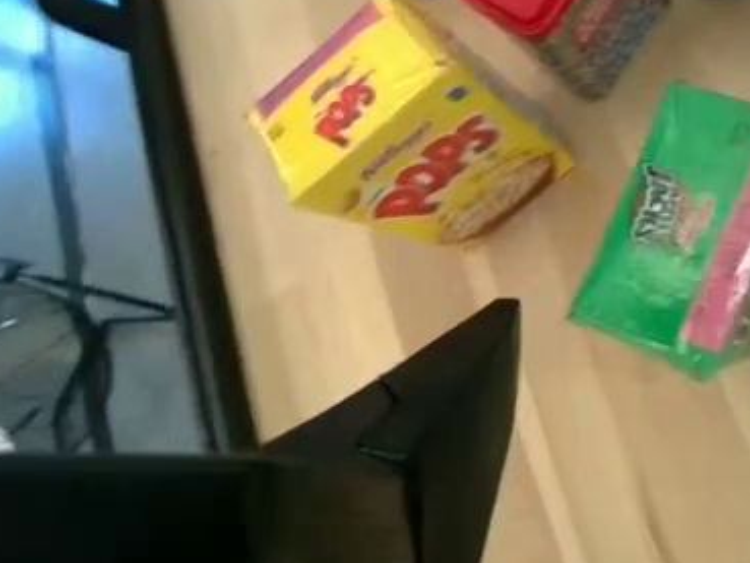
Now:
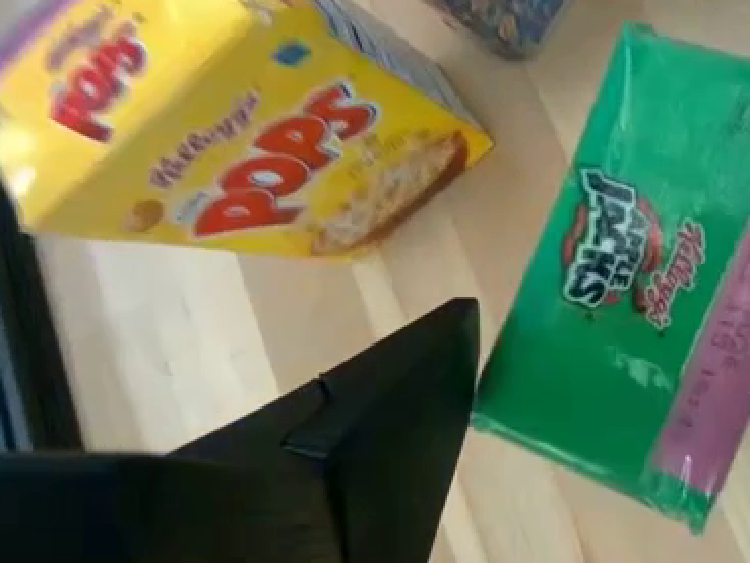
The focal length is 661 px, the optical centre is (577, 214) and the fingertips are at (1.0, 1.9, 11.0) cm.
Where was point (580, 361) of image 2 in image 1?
[638, 274]
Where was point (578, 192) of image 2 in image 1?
[640, 177]
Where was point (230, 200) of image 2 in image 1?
[399, 193]
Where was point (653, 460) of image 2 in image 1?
[681, 335]
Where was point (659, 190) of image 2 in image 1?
[688, 175]
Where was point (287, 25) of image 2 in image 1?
[456, 75]
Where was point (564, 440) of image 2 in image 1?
[627, 324]
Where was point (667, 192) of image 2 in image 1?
[693, 176]
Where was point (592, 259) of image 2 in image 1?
[648, 215]
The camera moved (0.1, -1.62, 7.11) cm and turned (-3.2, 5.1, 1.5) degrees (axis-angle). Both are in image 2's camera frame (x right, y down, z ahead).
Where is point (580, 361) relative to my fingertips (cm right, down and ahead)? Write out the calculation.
Same point in image 1: (638, 274)
Lens distortion: small
With the camera's turn undone = (638, 274) rotated by (3.2, -5.1, -1.5) degrees = (580, 236)
Parallax in y = 236 - 361 = -125 px
Pixels from centre = 236 - 214 = 22 px
Depth = (focal length * move down - pixels from centre * move ahead) / parallax = (661 * (-1.62) - 22 * 7.11) / (-125) = (-1070.82 - 156.42) / (-125) = -1227.24 / (-125) = 9.8 cm
Right of the camera = (x - centre x) * depth / focal length = (580 - 577) * 9.8 / 661 = 0.0 cm
Down from the camera = (y - centre y) * depth / focal length = (361 - 214) * 9.8 / 661 = 2.2 cm
Offset = (right, down, depth) - fingertips = (0.0, 2.2, 9.8) - (1.0, 1.9, 11.0) = (-1.0, 0.3, -1.2) cm
Would closing now pinch that exact spot? yes
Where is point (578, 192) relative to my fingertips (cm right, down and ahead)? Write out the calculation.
Same point in image 1: (640, 177)
Lens distortion: small
With the camera's turn undone = (640, 177) rotated by (3.2, -5.1, -1.5) degrees = (580, 139)
Parallax in y = 139 - 192 = -53 px
Pixels from centre = 139 - 214 = -75 px
Depth = (focal length * move down - pixels from centre * move ahead) / parallax = (661 * (-1.62) - (-75) * 7.11) / (-53) = (-1070.82 - (-533.25)) / (-53) = -537.57 / (-53) = 10.1 cm
Right of the camera = (x - centre x) * depth / focal length = (578 - 577) * 10.1 / 661 = 0.0 cm
Down from the camera = (y - centre y) * depth / focal length = (192 - 214) * 10.1 / 661 = -0.3 cm
Offset = (right, down, depth) - fingertips = (0.0, -0.3, 10.1) - (1.0, 1.9, 11.0) = (-1.0, -2.2, -0.9) cm
Would closing now pinch that exact spot? no
